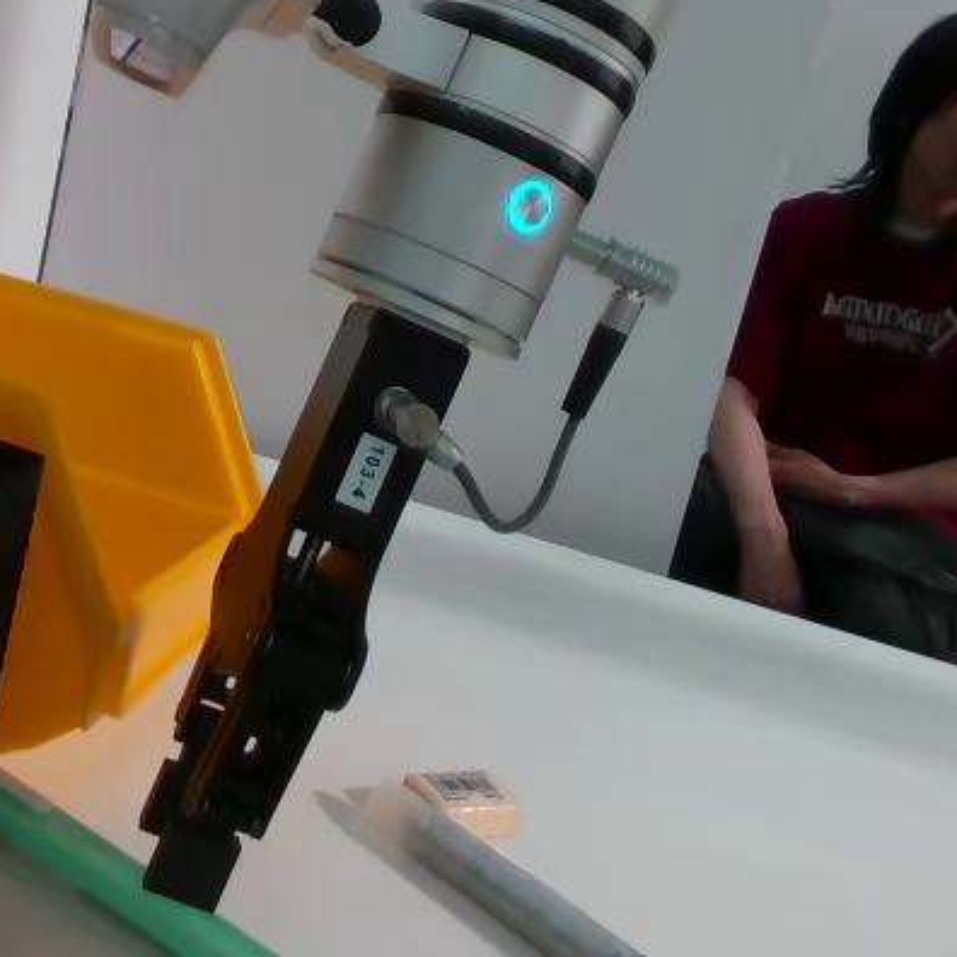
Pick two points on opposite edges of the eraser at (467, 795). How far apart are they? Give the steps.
Actual size ≈ 3.1 cm
Endpoints: (435, 773), (517, 829)
Size in the image = √((517 − 435)² + (829 − 773)²) = 99 px
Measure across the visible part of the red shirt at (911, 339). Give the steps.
Actual size ≈ 32.1 cm
Endpoints: (911, 242), (911, 467)
Size in the image = 467 − 242 = 225 px
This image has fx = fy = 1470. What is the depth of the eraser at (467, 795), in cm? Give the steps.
Distance = focal length × actual size ÷ size in the image = 1470 × 3.1 ÷ 99 = 46.0 cm
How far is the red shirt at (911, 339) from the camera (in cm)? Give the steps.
Distance = focal length × actual size ÷ size in the image = 1470 × 32.1 ÷ 225 = 209.7 cm
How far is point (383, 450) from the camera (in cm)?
33.4
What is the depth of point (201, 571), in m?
0.476
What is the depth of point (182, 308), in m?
0.881
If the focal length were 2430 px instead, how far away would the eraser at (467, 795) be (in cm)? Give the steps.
Distance = focal length × actual size ÷ size in the image = 2430 × 3.1 ÷ 99 = 76.1 cm
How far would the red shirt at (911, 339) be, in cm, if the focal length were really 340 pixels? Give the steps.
Distance = focal length × actual size ÷ size in the image = 340 × 32.1 ÷ 225 = 48.5 cm
